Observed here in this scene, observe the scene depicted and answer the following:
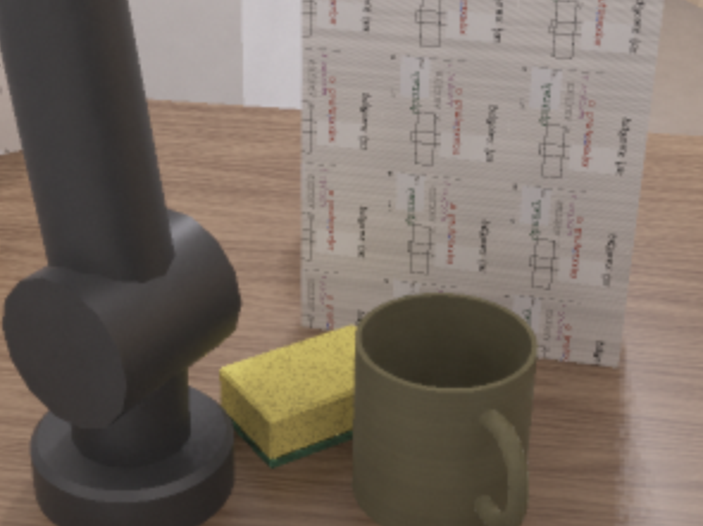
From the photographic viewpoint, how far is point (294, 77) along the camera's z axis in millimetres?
2184

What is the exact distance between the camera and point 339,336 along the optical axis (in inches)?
32.61

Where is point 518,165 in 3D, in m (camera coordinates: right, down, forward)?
(0.095, -0.056, 0.813)

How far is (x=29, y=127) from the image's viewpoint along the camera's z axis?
0.640 metres

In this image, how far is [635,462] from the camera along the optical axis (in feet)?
2.579

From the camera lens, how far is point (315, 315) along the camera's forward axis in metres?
0.892

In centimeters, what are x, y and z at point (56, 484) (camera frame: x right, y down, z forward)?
(-14.8, 11.1, 70.9)

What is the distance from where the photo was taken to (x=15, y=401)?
824mm

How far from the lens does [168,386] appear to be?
0.705m

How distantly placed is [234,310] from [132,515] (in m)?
0.113

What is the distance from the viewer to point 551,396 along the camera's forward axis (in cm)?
83.9

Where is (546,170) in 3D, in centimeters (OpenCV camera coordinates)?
(11.1, -5.3, 81.1)

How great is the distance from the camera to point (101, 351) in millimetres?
657
